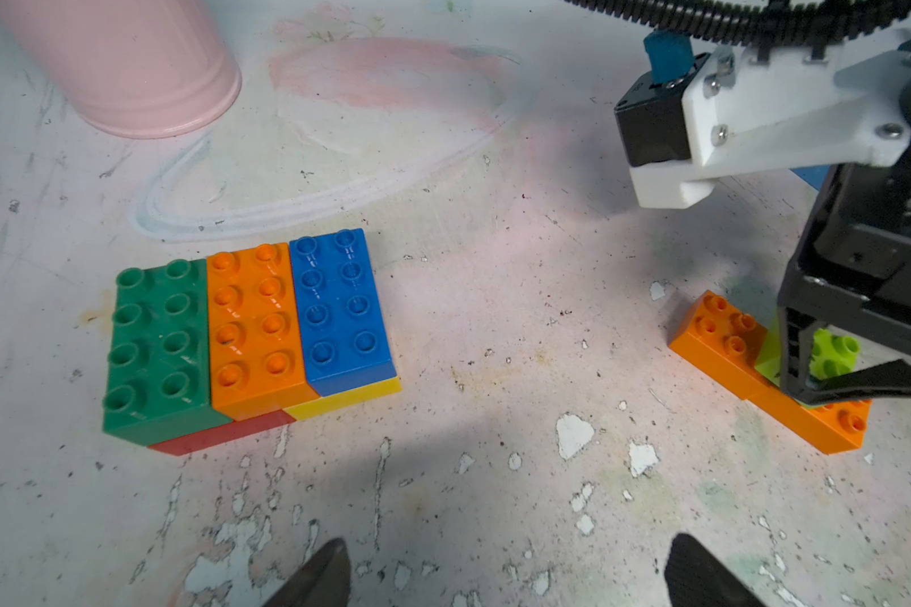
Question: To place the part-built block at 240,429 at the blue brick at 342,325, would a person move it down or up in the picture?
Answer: Up

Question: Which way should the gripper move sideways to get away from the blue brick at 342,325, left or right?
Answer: Right

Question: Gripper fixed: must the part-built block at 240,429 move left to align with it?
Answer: No

